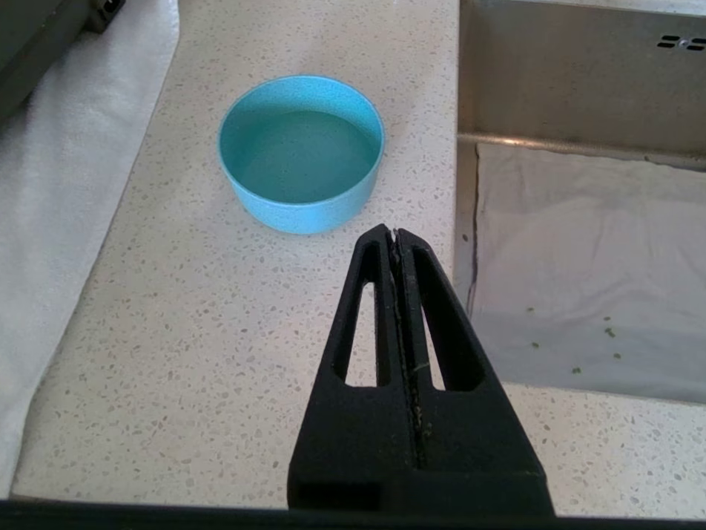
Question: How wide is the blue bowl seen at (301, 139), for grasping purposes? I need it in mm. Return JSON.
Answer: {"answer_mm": 118}

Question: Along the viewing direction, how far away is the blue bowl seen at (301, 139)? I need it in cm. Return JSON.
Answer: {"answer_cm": 37.2}

